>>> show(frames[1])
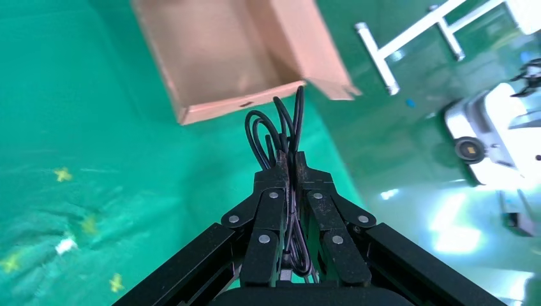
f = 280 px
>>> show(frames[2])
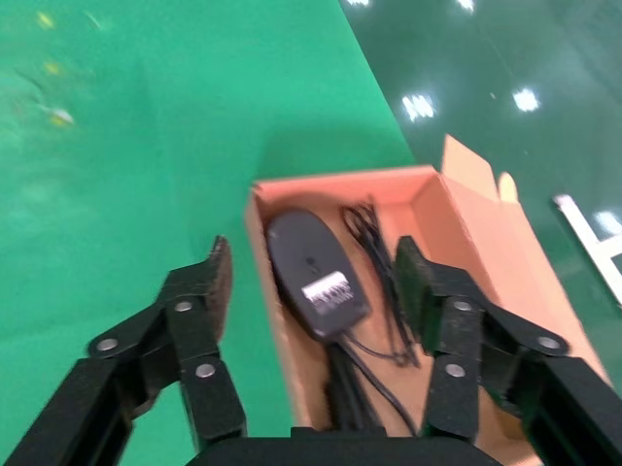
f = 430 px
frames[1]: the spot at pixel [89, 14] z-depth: 13.3 inches
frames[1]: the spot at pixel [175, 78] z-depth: 14.4 inches
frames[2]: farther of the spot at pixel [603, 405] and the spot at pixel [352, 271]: the spot at pixel [352, 271]
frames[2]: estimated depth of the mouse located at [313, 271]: 13.0 inches
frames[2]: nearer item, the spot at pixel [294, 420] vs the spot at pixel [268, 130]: the spot at pixel [294, 420]
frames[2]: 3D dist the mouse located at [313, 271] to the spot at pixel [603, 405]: 9.8 inches
